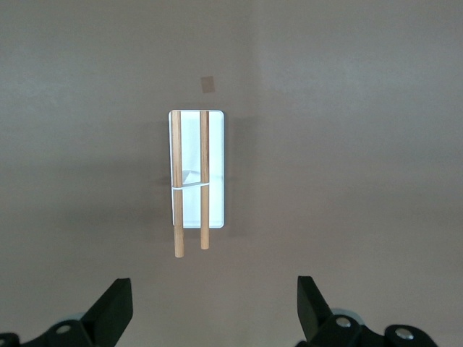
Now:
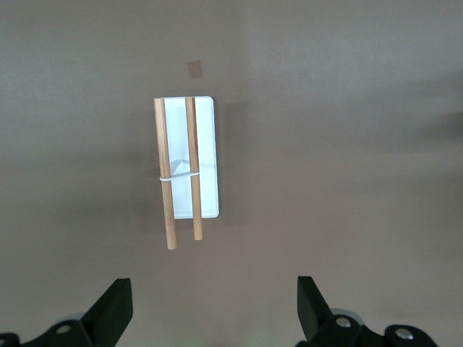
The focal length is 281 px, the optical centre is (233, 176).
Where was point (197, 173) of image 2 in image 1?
[207, 184]
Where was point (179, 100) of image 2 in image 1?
[193, 113]
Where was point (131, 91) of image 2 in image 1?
[145, 102]
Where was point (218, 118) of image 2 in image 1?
[227, 132]
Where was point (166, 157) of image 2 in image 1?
[179, 167]
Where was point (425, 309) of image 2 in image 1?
[422, 326]
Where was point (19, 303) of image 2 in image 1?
[19, 307]
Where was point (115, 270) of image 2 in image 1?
[118, 276]
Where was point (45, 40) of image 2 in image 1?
[66, 52]
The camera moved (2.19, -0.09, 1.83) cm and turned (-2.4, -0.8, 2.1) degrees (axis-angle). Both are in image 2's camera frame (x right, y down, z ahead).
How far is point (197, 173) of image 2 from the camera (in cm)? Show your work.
In image 1: (207, 184)
Lens distortion: small
With the camera's turn undone = (207, 184) rotated by (2.4, 0.8, -2.1) degrees = (211, 173)
Shift in x = 211 − 197 = 14 px
Pixels from centre = 211 − 233 = -22 px
Depth = (focal length × move right − pixels from centre × move ahead) ÷ shift = (281 × 2.19 − (-22) × 1.83) ÷ 14 = (615.39 − (-40.26)) ÷ 14 = 655.65 ÷ 14 = 46.8 cm
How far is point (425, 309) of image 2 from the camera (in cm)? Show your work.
In image 1: (422, 326)
Lens distortion: small
With the camera's turn undone = (422, 326) rotated by (2.4, 0.8, -2.1) degrees = (429, 306)
Shift in x = 429 − 425 = 4 px, too small to triangulate
Depth ≈ 65.9 cm
